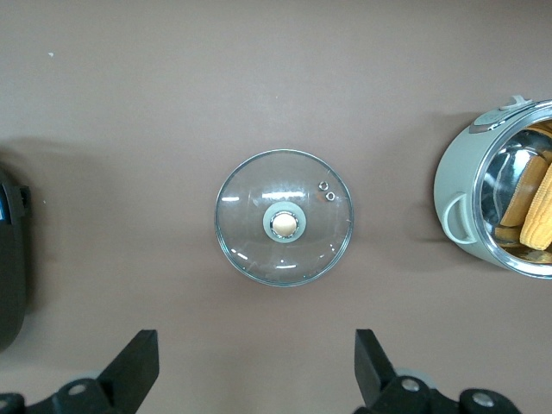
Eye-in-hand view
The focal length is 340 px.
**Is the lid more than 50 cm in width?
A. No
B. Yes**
A. No

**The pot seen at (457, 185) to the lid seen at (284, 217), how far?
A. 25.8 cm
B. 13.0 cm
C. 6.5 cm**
A. 25.8 cm

